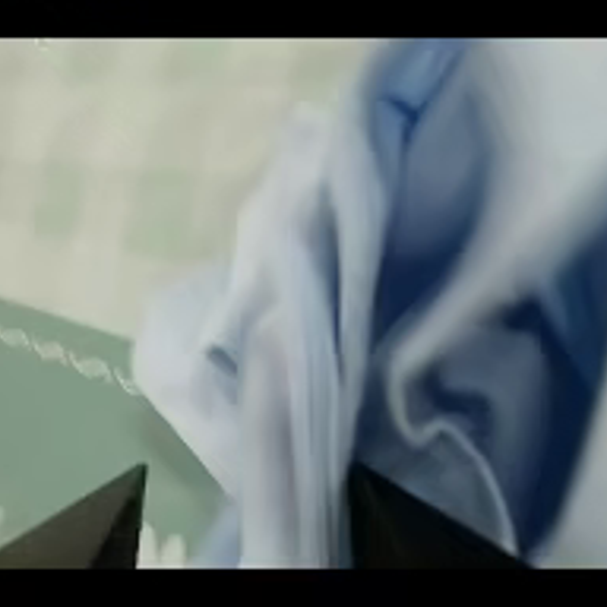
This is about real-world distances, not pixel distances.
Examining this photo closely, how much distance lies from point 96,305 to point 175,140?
7.9cm

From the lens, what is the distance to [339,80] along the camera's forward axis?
0.259 metres

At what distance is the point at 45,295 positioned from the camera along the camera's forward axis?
0.335 meters

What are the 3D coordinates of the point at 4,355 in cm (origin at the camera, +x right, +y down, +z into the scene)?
(-14.7, 2.5, 34.5)

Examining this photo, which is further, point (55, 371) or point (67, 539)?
point (55, 371)

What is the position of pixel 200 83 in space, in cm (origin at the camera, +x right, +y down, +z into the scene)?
(-4.2, -8.9, 29.8)

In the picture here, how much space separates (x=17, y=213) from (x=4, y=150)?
0.128ft

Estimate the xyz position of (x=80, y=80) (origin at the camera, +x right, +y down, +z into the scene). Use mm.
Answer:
(-106, -106, 344)

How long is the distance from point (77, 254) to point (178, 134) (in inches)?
2.93

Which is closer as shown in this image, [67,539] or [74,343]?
[67,539]

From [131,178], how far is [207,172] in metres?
0.045

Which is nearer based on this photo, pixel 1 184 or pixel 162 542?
pixel 162 542

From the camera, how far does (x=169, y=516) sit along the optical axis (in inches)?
10.61

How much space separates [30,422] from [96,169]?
12.1 cm

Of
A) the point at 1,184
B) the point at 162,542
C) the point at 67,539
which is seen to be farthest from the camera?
the point at 1,184

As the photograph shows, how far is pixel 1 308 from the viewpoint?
1.158 ft

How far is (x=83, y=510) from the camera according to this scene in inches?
6.05

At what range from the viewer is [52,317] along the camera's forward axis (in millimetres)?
329

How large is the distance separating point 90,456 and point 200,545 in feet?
0.229

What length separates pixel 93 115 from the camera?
335mm

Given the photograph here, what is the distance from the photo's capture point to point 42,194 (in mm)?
347

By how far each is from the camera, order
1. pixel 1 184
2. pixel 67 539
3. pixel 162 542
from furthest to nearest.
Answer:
1. pixel 1 184
2. pixel 162 542
3. pixel 67 539

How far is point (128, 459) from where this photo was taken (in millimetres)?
286
